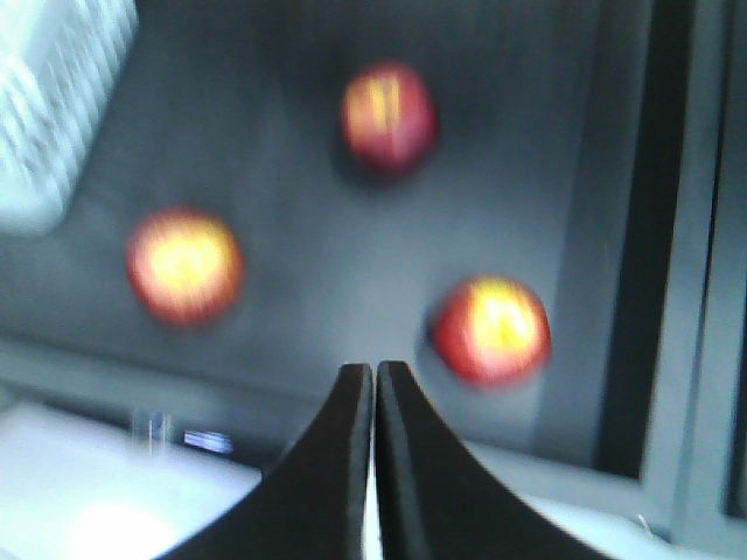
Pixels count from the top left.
The apple at x=491, y=327 lies ahead of the gripper tips, along the gripper axis, by 8.8 in.
Relative to the jaws, the side-to-side position of the apple at x=491, y=327 is 3.0 in right.
